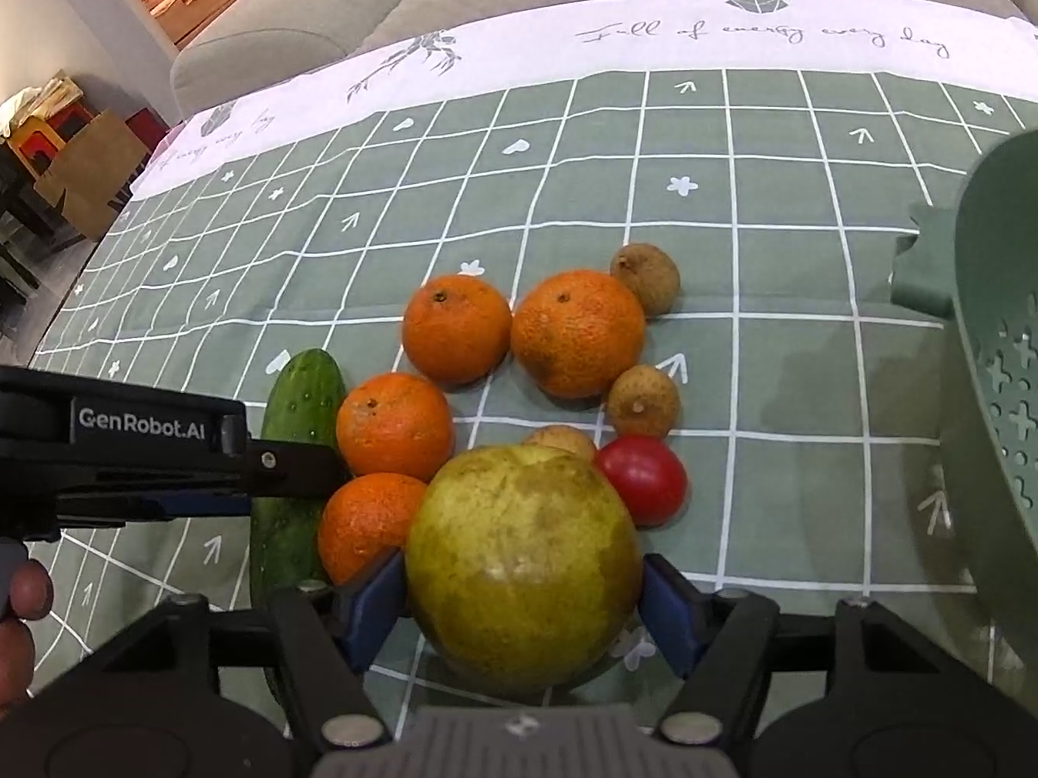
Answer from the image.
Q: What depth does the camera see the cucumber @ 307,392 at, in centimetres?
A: It's roughly 22.3 centimetres from the lens.
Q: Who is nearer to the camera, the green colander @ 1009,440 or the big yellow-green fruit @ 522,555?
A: Should be the big yellow-green fruit.
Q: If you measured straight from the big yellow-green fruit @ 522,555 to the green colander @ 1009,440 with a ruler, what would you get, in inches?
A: Around 7.0 inches, point to point.
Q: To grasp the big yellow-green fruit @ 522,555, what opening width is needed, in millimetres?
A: Approximately 53 millimetres.
